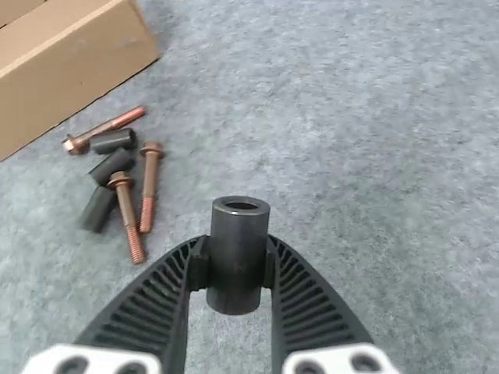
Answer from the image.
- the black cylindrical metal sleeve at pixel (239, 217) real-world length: 4.2 cm
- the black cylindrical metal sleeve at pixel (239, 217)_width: 1.9 cm
